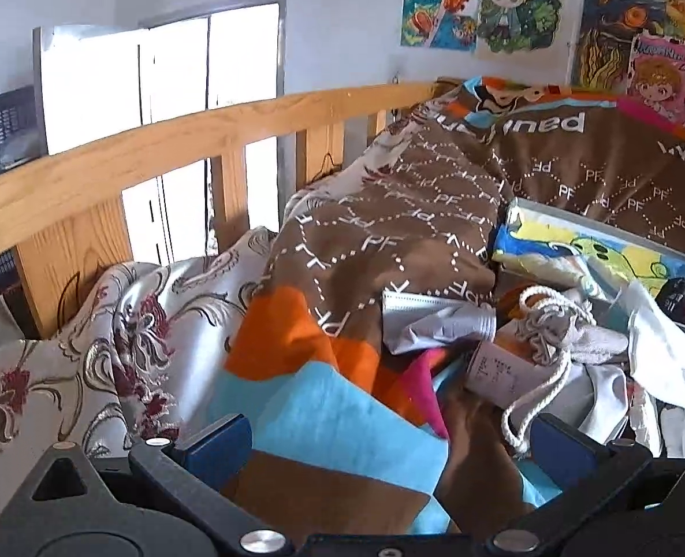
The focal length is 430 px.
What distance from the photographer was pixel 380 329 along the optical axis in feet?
1.072

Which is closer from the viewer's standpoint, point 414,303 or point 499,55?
point 414,303

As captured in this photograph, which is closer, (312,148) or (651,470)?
(651,470)

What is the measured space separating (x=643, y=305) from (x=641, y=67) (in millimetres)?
1073

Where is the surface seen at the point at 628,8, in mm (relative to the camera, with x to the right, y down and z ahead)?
(797, -826, 873)

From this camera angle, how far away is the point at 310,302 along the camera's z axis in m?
0.333

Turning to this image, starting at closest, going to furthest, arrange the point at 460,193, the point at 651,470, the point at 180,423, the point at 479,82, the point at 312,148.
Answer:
the point at 651,470 < the point at 180,423 < the point at 460,193 < the point at 312,148 < the point at 479,82

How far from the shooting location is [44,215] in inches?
11.31

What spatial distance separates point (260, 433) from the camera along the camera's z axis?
0.727 feet

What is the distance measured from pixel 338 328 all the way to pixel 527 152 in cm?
62.0

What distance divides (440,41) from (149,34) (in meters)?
1.474

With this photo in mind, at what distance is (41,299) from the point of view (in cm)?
30.3

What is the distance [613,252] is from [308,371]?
55.2cm

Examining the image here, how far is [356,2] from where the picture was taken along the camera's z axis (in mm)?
1278

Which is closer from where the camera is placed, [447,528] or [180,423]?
[447,528]

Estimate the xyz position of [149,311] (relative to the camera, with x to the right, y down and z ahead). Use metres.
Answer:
(-0.145, 0.022, 0.301)

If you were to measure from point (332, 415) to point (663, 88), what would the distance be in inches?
52.08

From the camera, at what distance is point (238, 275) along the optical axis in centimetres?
36.4

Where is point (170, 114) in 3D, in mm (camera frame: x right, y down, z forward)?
(-872, -823, 1929)

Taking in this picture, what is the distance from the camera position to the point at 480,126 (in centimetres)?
94.3

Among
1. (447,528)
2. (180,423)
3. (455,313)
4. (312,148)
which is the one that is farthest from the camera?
(312,148)

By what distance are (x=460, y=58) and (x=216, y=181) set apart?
1.052 m

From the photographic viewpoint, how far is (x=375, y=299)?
33.8 cm
